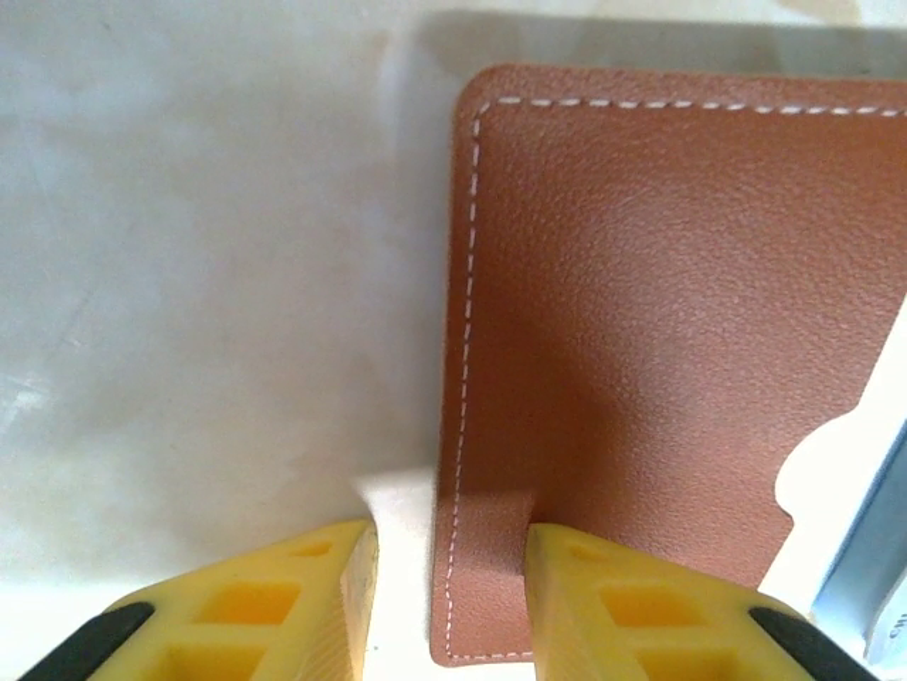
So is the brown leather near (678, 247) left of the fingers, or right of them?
Right!
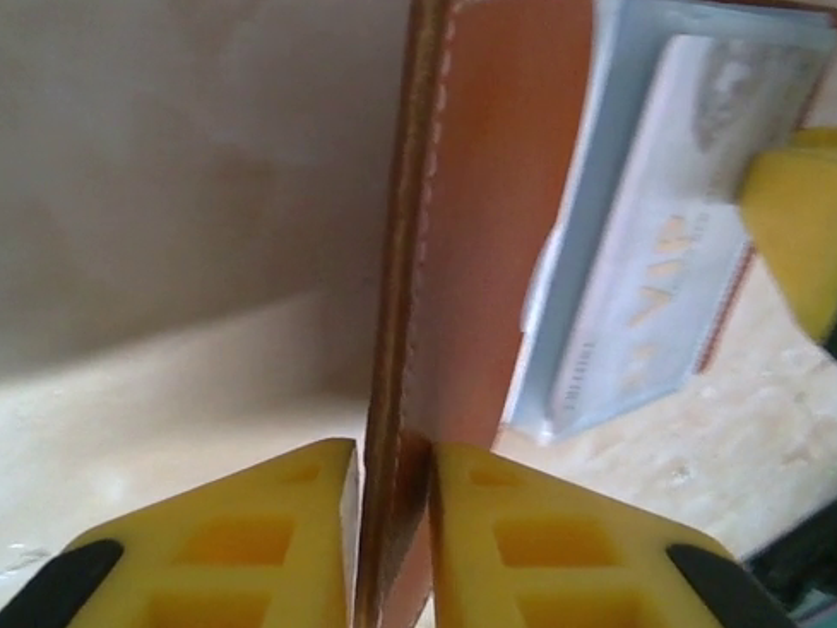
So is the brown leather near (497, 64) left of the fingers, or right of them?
Right!
